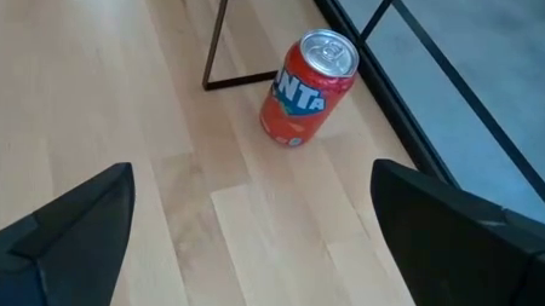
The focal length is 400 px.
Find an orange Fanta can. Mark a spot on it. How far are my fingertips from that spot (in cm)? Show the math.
Where the fingertips would meet: pixel (254, 185), depth ≈ 10.9 cm
Orange Fanta can: pixel (310, 87), depth ≈ 34.5 cm
Ahead = object depth − fingertip depth = 34.5 − 10.9 = 23.6 cm
Right of the fingertips ≈ 7.2 cm
Down from the fingertips ≈ -4.6 cm
Straight-line distance = √(ahead² + right² + down²) = √(23.6² + 7.2² + (-4.6)²) = 25.1 cm
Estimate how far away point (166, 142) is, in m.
0.41
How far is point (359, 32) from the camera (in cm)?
52.4
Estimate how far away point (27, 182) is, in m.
0.36
